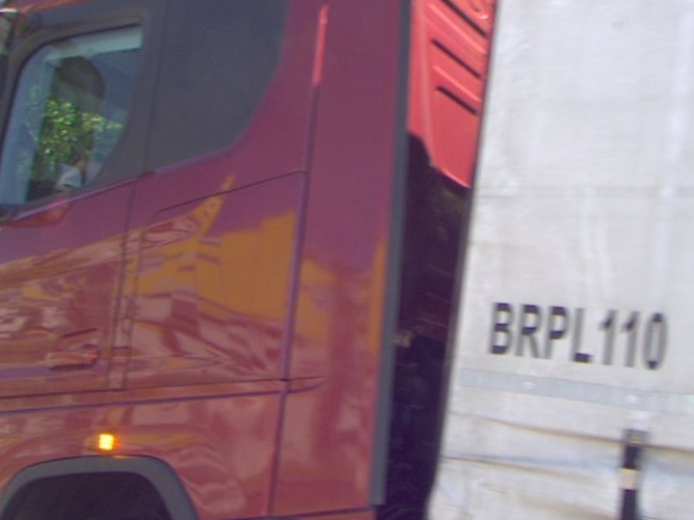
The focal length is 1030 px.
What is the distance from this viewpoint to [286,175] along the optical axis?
11.7 ft

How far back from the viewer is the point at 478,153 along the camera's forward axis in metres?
3.13

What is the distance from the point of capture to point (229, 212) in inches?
146

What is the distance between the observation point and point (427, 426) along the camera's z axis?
3.06 meters

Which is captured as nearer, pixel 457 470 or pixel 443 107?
pixel 457 470

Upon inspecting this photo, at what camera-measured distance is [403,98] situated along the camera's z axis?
3.35 m

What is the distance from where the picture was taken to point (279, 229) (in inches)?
139

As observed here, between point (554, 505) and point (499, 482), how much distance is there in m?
0.20

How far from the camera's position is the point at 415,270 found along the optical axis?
319 centimetres

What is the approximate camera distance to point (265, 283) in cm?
349

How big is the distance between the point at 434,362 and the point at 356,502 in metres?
0.48

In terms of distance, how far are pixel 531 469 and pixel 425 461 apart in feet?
1.12

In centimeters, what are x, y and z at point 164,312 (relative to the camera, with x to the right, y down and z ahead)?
(-66, 19, 379)

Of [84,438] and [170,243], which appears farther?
[84,438]

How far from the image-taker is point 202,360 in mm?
3644

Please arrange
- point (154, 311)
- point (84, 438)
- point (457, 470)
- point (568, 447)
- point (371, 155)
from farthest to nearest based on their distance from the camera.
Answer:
point (84, 438) > point (154, 311) > point (371, 155) > point (457, 470) > point (568, 447)

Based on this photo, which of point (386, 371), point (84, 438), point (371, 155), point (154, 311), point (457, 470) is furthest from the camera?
point (84, 438)

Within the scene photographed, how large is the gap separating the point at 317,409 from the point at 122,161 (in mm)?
1101

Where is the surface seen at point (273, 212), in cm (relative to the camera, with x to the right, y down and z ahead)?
(-24, -15, 357)

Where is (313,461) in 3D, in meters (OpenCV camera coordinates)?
(-0.11, 0.61, 3.24)

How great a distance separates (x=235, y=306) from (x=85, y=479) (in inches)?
38.3

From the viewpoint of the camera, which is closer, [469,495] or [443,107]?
[469,495]

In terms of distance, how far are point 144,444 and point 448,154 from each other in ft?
5.14
